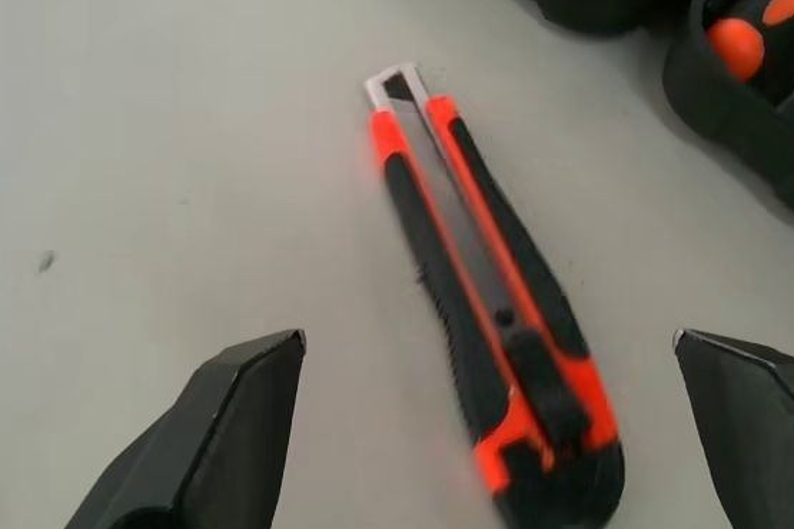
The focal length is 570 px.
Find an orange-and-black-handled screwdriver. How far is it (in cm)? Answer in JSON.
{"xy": [534, 403], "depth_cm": 14.4}
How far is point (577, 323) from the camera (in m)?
0.159
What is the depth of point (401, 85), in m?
0.193
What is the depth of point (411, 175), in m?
0.172
